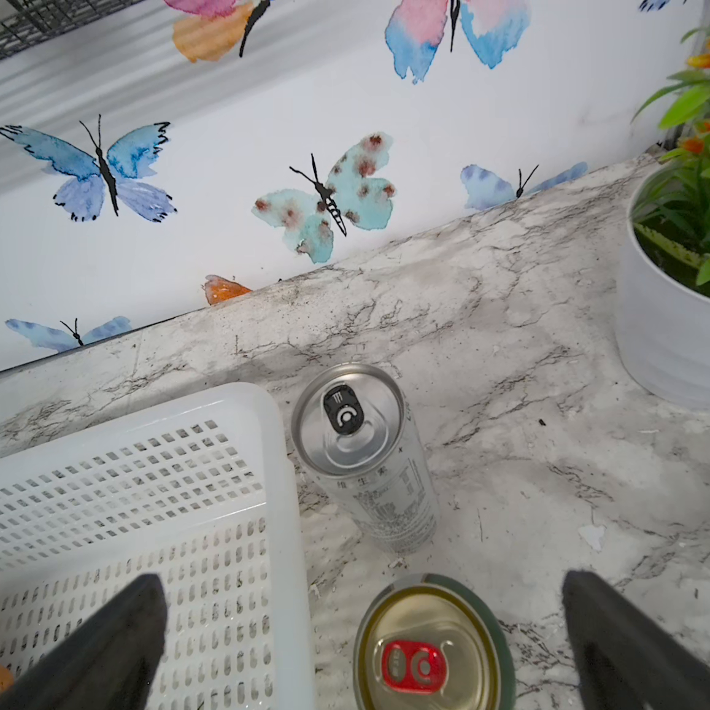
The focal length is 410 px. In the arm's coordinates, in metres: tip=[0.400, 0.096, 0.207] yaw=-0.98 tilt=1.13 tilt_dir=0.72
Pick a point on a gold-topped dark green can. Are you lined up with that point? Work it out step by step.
Gold-topped dark green can: at (432, 658)
Going straight down, the gripper lands at: (412, 642)
Gap right in the image ~ 0.008 m
Gap up in the image ~ -0.004 m
Image right, in the arm's axes = (cos(yaw), sin(yaw)) = (cos(-0.98), sin(-0.98)) = (0.557, -0.830)
Image up, in the arm's axes = (-sin(yaw), cos(yaw)) = (0.830, 0.557)
Move = gap right * image right + gap up * image up = 0.008 * (0.557, -0.830) + (-0.004) * (0.830, 0.557) = (0.001, -0.009) m
Target = tip + move = (0.400, 0.096) + (0.001, -0.009) = (0.401, 0.087) m
Distance to move = sqrt(0.001**2 + (-0.009)**2) = 0.009 m
Lined up (within 0.02 m)? 0.009 < 0.02, so yes
